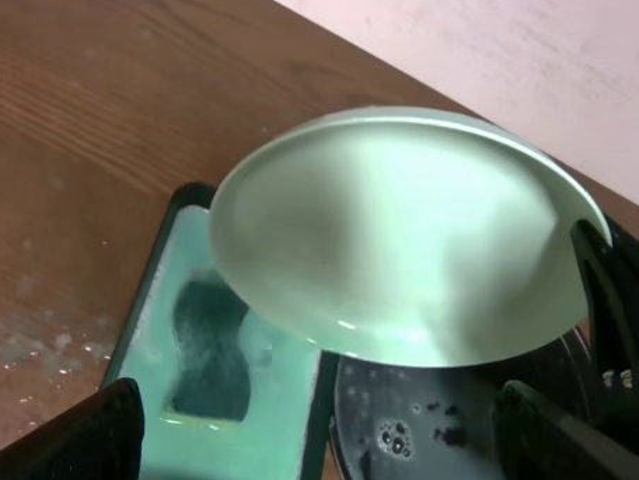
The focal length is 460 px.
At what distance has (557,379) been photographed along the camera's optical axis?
53.6cm

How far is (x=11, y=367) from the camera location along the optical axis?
1.167 feet

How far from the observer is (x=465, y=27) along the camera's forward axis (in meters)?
0.57

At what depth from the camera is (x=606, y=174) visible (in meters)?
0.70

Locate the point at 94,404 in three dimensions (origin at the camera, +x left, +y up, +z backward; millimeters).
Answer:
(39, -29, -79)

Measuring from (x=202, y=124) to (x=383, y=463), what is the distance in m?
0.40

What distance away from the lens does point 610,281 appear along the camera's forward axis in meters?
0.16

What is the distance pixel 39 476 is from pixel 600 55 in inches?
26.62

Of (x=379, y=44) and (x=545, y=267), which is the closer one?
(x=545, y=267)

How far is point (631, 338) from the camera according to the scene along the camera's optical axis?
0.15m

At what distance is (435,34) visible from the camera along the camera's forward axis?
0.59m

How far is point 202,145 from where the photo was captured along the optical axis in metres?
0.49

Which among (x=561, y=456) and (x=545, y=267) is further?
(x=545, y=267)

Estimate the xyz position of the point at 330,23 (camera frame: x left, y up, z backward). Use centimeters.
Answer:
(-1.4, 29.7, -62.4)

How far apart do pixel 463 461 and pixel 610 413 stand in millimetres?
333

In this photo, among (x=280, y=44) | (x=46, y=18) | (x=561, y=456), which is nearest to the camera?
(x=561, y=456)

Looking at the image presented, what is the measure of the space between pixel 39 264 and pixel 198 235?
0.14 meters
